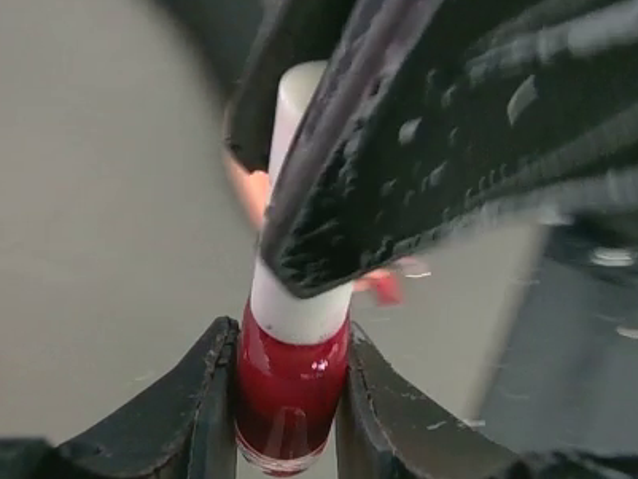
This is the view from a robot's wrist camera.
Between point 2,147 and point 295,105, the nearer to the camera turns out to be point 295,105.
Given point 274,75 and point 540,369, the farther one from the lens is point 540,369.
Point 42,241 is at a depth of 402 mm.
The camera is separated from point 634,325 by 419 mm.
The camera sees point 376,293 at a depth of 413 mm.
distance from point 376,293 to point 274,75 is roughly 333 mm
